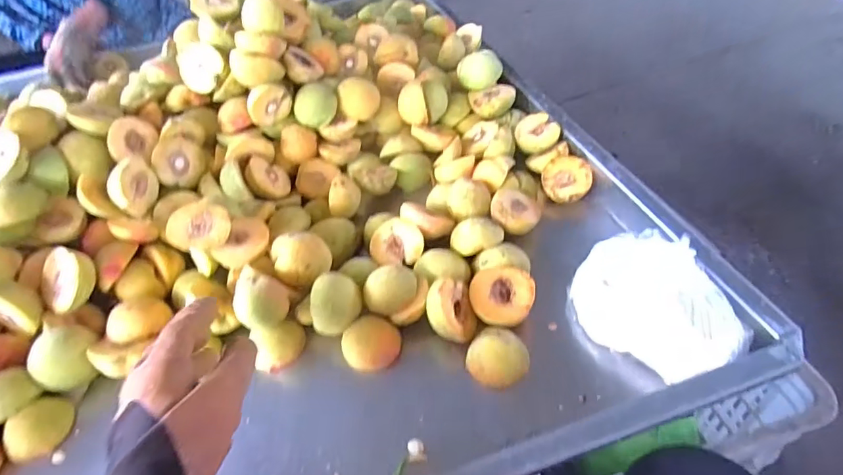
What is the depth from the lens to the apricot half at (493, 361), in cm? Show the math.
Edges: (465, 360), (530, 360)
Real size parallel to the image plane ≈ 5.9 cm
Size in the image = 530 − 465 = 65 px
Focal length ≈ 490 px
Distance from the camera = focal length × real size ÷ size in the image = 490 × 5.9 ÷ 65 = 44.5 cm
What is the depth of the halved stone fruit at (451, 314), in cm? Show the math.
Edges: (451, 278), (451, 341)
Real size parallel to the image plane ≈ 6.2 cm
Size in the image = 341 − 278 = 63 px
Distance from the camera = focal length × real size ÷ size in the image = 490 × 6.2 ÷ 63 = 48.2 cm
